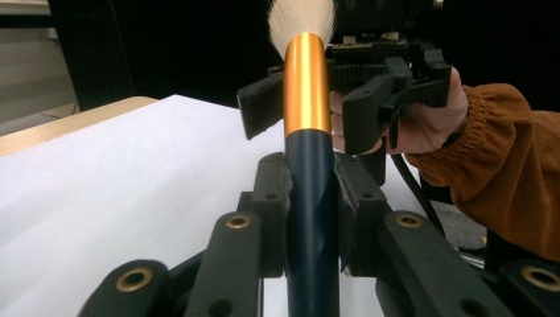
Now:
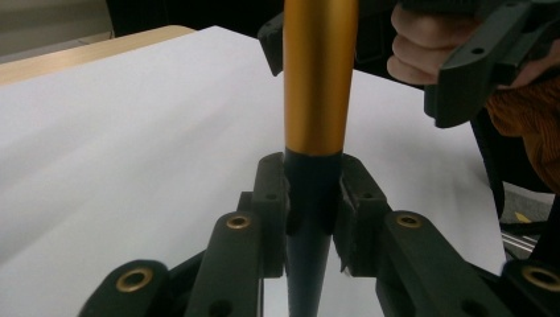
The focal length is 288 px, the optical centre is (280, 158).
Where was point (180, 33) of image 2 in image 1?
[141, 104]
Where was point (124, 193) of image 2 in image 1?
[84, 263]
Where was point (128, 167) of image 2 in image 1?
[88, 237]
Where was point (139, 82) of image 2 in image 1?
[100, 154]
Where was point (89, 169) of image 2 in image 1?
[48, 244]
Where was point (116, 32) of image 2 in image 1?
[80, 104]
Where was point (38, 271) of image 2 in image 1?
out of view
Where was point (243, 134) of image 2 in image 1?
[201, 193]
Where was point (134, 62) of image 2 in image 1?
[95, 136]
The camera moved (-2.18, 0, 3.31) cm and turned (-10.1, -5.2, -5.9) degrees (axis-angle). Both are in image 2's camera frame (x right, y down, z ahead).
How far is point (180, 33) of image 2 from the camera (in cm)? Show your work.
Match in image 1: (141, 104)
Lens distortion: small
With the camera's turn undone = (141, 104) rotated by (10.1, 5.2, 5.9) degrees = (174, 39)
Disparity in x = 174 - 180 = -6 px, too small to triangulate
Depth by eye ~ 56.5 cm
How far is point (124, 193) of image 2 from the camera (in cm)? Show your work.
Match in image 1: (84, 263)
Lens distortion: small
With the camera's turn undone = (84, 263) rotated by (10.1, 5.2, 5.9) degrees = (121, 187)
Disparity in y = 187 - 193 = -6 px, too small to triangulate
Depth by eye ~ 21.8 cm
